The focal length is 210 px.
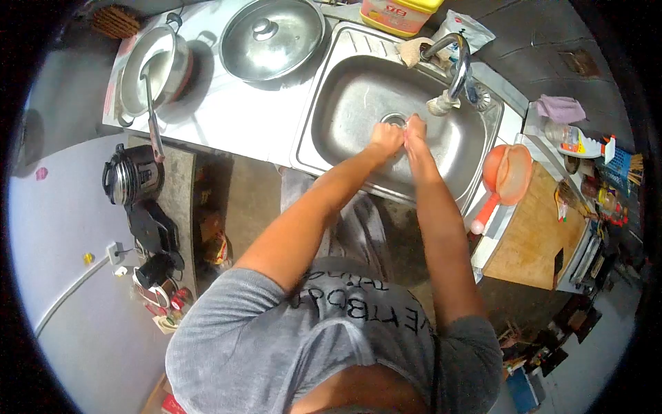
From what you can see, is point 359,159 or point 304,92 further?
point 304,92

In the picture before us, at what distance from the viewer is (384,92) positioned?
0.575 metres

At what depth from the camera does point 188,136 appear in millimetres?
510

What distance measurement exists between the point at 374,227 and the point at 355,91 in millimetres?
442

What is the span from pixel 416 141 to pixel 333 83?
0.996 ft

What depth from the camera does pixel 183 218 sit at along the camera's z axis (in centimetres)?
88.4

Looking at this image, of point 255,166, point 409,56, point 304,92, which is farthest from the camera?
point 255,166

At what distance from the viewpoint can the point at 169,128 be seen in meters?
0.499

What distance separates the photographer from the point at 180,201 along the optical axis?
0.857 meters

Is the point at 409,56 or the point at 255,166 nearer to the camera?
the point at 409,56

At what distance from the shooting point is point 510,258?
22.50 inches

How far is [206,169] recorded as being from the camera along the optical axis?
3.833 feet

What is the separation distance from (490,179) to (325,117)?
511mm

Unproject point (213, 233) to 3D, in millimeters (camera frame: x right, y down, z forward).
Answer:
(-880, 194, 1374)

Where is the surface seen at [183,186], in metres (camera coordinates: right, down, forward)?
(-0.718, -0.099, 0.828)

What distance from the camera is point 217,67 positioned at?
435 mm

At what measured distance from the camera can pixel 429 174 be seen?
0.394m

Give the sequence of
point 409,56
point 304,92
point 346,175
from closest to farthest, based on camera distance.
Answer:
point 346,175 → point 409,56 → point 304,92

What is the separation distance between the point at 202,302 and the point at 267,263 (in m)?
0.081

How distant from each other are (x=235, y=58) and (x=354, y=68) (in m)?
0.343

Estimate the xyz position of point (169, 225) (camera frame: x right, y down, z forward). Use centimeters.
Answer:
(-89.6, 10.1, 90.4)

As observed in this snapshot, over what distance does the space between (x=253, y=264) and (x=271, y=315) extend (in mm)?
58
